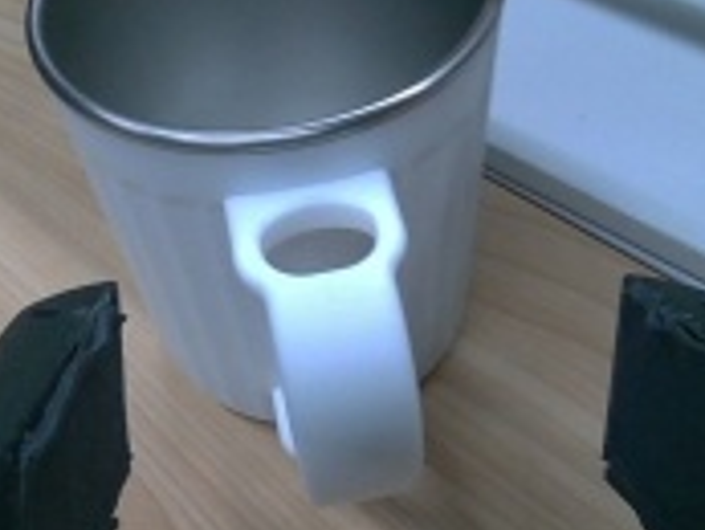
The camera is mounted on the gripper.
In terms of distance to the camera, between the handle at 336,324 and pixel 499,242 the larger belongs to pixel 499,242.
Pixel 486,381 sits 22.4 cm from the camera.
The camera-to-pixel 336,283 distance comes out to 13.0 cm.
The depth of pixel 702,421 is 8.5 cm.
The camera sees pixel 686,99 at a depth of 25.8 cm.
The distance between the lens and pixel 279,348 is 12.6 cm.
